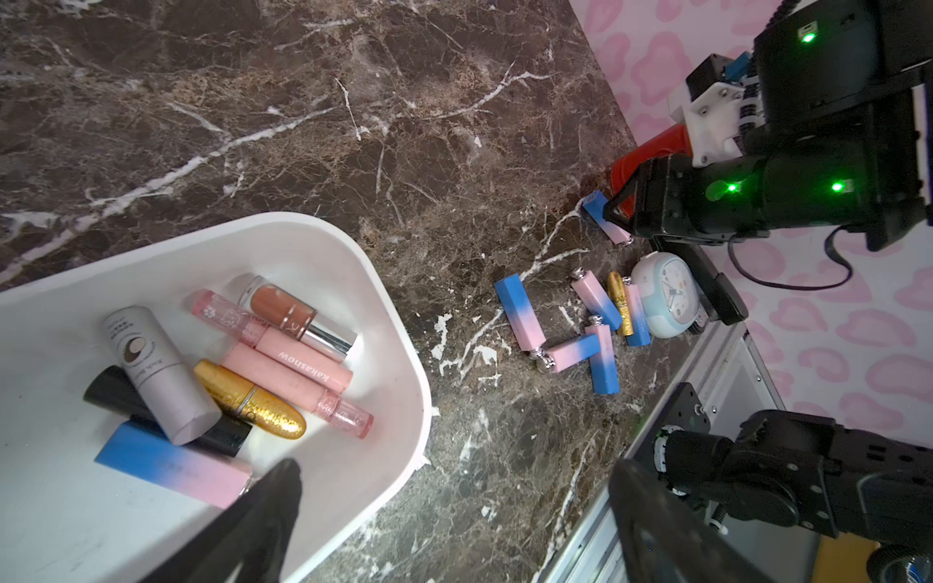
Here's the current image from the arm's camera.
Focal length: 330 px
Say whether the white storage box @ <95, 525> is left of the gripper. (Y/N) Y.
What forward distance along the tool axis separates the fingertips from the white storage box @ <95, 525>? About 0.039 meters.
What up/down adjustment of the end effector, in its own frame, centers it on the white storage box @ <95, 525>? 0.094 meters down.
